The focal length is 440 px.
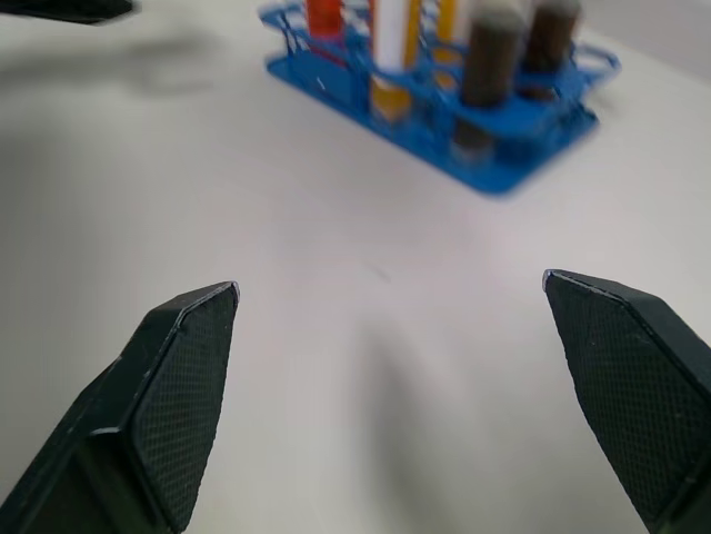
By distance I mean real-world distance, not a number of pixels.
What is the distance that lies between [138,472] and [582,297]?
8.1 cm

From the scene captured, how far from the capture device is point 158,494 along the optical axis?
61 millimetres

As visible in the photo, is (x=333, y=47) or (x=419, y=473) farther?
(x=333, y=47)

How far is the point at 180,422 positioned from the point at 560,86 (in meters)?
0.281

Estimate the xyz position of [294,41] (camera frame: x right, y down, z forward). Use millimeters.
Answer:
(-40, -168, 328)

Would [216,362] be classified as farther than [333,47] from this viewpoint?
No

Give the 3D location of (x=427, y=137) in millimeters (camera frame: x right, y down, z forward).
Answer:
(52, -86, 292)

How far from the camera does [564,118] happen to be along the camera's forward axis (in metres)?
0.289

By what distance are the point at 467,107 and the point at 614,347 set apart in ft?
0.662

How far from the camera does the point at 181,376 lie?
69 mm

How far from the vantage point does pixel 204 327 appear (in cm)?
8.0

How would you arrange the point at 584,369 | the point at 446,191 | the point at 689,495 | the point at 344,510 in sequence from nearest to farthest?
the point at 689,495, the point at 584,369, the point at 344,510, the point at 446,191

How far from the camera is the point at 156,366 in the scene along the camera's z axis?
6.2cm

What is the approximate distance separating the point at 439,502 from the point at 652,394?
0.099 metres

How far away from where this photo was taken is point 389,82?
0.930 feet

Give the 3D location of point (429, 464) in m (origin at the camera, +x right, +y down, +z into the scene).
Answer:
(0.028, 0.069, 0.154)

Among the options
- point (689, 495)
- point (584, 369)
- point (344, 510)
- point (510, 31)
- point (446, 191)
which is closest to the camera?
point (689, 495)

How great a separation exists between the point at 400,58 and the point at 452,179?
0.266 feet

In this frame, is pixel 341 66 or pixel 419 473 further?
pixel 341 66

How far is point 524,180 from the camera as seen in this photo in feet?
0.872

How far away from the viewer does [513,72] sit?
23.2cm

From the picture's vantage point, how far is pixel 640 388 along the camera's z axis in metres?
0.068

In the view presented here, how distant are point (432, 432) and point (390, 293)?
6.9cm
